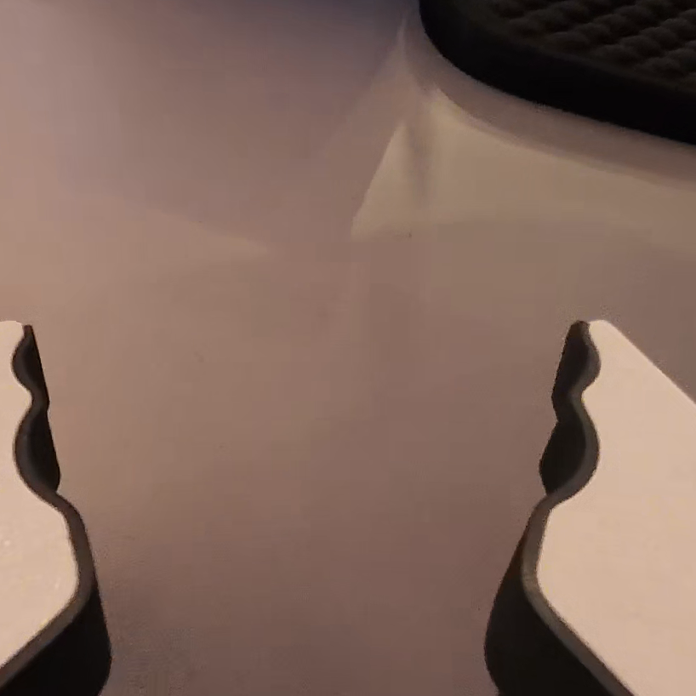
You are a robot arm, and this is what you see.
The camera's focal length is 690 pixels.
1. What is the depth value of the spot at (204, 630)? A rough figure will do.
around 176 millimetres
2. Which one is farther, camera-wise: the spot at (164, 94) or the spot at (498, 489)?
the spot at (164, 94)
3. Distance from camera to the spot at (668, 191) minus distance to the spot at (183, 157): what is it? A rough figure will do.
around 52 millimetres
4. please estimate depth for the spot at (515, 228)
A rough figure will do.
around 271 millimetres
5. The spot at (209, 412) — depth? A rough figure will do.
around 205 millimetres
